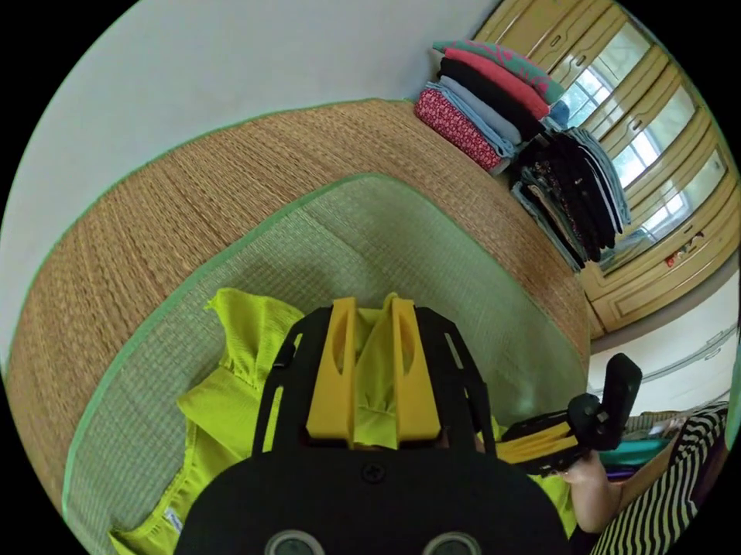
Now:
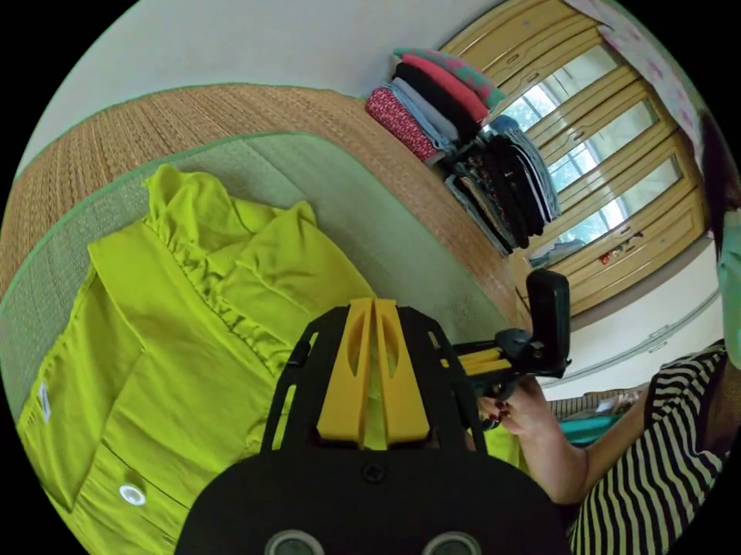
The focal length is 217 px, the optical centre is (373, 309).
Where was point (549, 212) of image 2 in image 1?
[620, 221]
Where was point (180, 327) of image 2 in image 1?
hidden
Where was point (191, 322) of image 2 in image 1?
hidden
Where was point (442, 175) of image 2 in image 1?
[508, 182]
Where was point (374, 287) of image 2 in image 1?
hidden
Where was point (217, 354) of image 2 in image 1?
hidden
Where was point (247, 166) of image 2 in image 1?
[317, 249]
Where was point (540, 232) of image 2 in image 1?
[611, 244]
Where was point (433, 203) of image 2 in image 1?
[507, 229]
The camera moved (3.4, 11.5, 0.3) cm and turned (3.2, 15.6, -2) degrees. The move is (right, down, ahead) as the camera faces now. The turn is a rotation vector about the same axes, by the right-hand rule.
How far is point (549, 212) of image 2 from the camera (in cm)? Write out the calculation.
Same point in image 1: (620, 221)
Lens distortion: too large to triangulate
Estimated depth ≈ 55.4 cm
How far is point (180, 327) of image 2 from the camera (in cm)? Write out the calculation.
Same point in image 1: hidden, so can't triangulate
Estimated depth ≈ 11.0 cm
